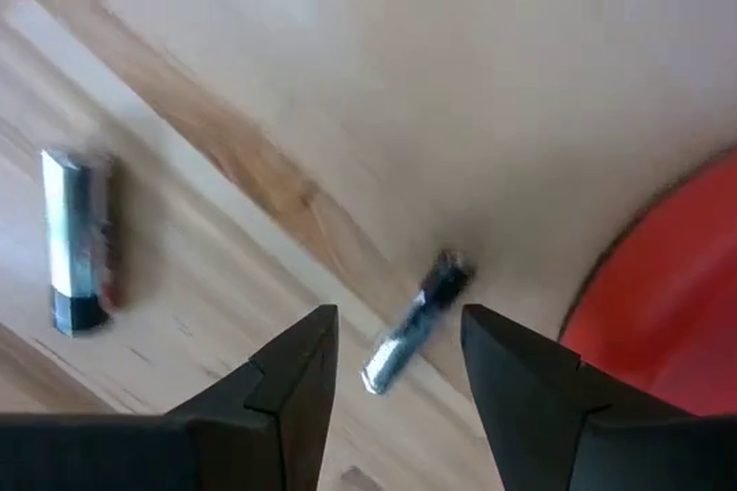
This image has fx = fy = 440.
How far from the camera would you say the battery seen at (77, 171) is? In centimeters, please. 12
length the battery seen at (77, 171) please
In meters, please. 0.05
